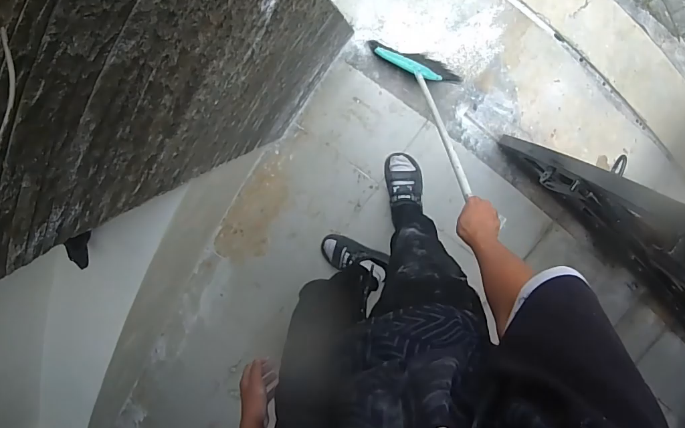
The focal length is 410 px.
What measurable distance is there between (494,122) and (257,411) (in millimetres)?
1127

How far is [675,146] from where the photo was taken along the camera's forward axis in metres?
1.292

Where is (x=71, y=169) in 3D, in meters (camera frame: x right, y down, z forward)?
(-0.278, -0.042, 0.354)

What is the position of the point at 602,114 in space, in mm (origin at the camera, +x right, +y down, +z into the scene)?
(976, -360, 1281)

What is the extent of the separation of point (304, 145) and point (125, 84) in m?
1.042

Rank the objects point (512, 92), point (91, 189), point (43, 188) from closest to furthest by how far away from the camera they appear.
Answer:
point (43, 188)
point (91, 189)
point (512, 92)

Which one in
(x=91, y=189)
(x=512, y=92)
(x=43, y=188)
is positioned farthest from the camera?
(x=512, y=92)

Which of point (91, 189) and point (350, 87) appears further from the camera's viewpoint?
point (350, 87)

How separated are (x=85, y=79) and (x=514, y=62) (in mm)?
1331

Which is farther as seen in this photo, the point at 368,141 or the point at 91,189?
the point at 368,141

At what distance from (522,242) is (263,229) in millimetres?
936

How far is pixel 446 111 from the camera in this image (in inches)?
50.69

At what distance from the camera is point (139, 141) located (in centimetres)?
46.9

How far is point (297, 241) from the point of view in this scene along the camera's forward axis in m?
1.479

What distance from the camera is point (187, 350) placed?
1830mm

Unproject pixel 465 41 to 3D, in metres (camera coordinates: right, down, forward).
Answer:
(0.416, -0.577, 1.254)

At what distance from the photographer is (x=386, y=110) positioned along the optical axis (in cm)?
129.3

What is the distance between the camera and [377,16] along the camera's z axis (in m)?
1.251

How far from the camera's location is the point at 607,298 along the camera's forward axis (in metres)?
1.427

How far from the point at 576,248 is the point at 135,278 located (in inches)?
55.96

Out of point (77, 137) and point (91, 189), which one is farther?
point (91, 189)

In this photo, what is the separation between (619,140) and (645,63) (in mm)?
367

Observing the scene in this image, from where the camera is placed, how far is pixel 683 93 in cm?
123.4
